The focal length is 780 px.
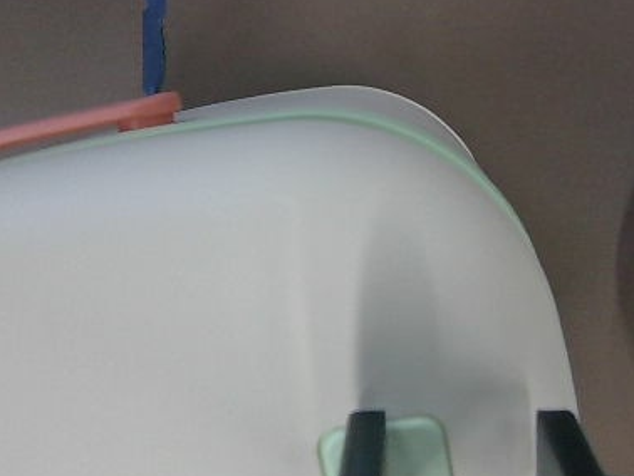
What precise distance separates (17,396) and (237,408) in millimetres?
50

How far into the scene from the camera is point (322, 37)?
13.12 inches

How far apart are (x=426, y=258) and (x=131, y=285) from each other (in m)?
0.06

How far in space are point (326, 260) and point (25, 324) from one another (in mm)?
68

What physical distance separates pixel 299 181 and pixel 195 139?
0.03 meters

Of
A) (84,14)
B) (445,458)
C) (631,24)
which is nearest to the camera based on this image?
(445,458)

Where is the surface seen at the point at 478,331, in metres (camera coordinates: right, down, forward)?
(0.035, 0.020, 0.169)

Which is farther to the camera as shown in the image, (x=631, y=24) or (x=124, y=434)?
(x=631, y=24)

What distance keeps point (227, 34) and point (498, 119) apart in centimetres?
12.4

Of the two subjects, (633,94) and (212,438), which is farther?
(633,94)

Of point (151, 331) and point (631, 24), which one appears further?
point (631, 24)

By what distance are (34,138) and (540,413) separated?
140mm

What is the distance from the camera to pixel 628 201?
33.6 cm

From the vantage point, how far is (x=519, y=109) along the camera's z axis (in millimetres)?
331

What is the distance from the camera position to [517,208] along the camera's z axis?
13.51 inches

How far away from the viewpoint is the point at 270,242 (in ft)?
0.56

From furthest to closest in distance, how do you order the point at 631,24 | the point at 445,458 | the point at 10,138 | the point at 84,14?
1. the point at 84,14
2. the point at 631,24
3. the point at 10,138
4. the point at 445,458

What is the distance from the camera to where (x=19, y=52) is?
353 millimetres

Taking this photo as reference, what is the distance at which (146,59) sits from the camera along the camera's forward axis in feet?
1.13

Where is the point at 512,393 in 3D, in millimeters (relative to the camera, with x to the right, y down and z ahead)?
(43, 34, 171)

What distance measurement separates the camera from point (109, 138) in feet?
0.62

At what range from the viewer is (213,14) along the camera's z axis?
33.7cm

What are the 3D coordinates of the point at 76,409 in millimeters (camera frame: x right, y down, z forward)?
(-53, 38, 185)
